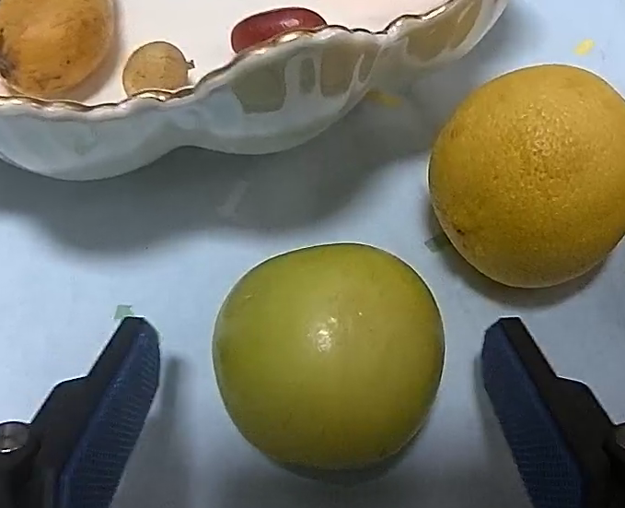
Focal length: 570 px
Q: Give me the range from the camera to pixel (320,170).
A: around 6.7 inches
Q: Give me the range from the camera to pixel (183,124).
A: around 4.6 inches
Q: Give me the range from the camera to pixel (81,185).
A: around 6.7 inches
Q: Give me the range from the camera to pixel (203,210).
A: around 6.5 inches
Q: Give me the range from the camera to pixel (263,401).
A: around 3.9 inches
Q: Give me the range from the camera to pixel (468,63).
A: around 7.6 inches
